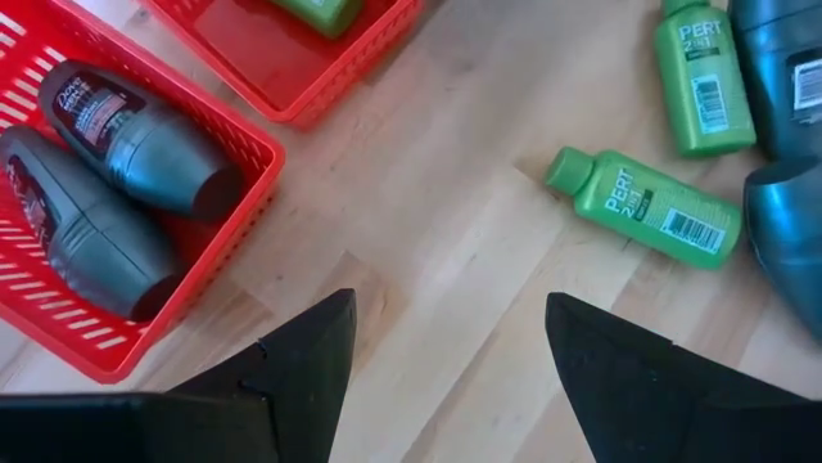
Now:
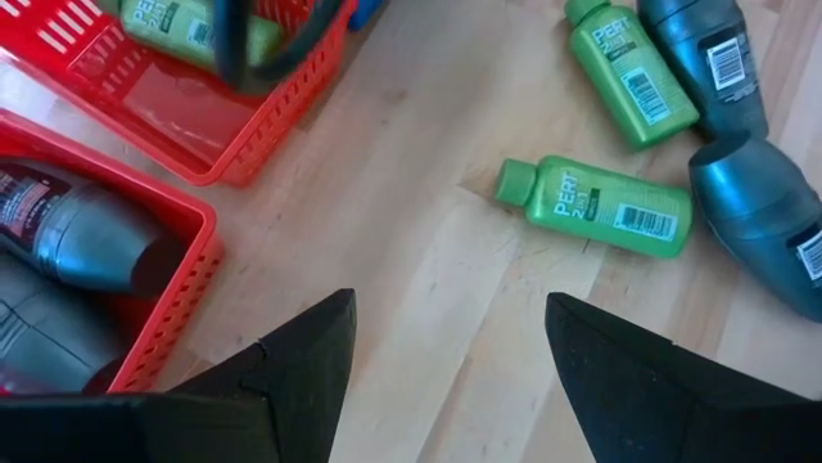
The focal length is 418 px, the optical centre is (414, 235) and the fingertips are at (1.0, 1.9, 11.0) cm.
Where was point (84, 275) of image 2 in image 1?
[150, 192]
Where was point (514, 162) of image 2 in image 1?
[573, 151]
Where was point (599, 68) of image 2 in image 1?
[674, 66]
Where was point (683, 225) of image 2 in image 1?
[730, 241]
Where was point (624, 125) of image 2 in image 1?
[680, 130]
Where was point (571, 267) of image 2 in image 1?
[608, 263]
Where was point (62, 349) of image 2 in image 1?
[124, 257]
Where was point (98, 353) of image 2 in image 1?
[156, 266]
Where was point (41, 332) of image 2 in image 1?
[107, 238]
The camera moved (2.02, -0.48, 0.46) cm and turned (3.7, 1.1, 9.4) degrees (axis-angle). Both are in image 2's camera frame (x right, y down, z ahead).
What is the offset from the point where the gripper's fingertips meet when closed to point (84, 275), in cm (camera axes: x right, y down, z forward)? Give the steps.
Match in image 1: (150, 192)
Lens distortion: small
With the camera's turn undone = (150, 192) rotated by (-3.7, -1.1, -9.4) degrees = (138, 263)
Disparity in x = 138 - 84 = 54 px
Pixels from centre = 138 - 414 = -276 px
Depth = (focal length * move right - pixels from centre * move ahead) / disparity = (418 * 2.02 - (-276) * 0.46) / 54 = (844.36 - (-126.96)) / 54 = 971.32 / 54 = 18.0 cm
Right of the camera ~ -14.5 cm
Down from the camera ~ 1.8 cm
From the fingertips = (right, down, depth) - fingertips = (-14.5, 1.8, 18.0) - (1.0, 1.9, 11.0) = (-15.5, -0.1, 7.0) cm
Would closing now pinch that exact spot? no
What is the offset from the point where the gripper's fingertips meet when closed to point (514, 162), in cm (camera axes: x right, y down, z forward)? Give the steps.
Match in image 1: (573, 151)
Lens distortion: small
With the camera's turn undone = (573, 151) rotated by (-3.7, -1.1, -9.4) degrees = (549, 156)
Disparity in x = 549 - 514 = 35 px
Pixels from centre = 549 - 414 = 135 px
Depth = (focal length * move right - pixels from centre * move ahead) / disparity = (418 * 2.02 - 135 * 0.46) / 35 = (844.36 - 62.1) / 35 = 782.26 / 35 = 22.4 cm
Right of the camera = (x - centre x) * depth / focal length = (514 - 414) * 22.4 / 418 = 5.4 cm
Down from the camera = (y - centre y) * depth / focal length = (162 - 235) * 22.4 / 418 = -3.9 cm
From the fingertips = (right, down, depth) - fingertips = (5.4, -3.9, 22.4) - (1.0, 1.9, 11.0) = (4.4, -5.8, 11.4) cm
Would closing now pinch that exact spot? no
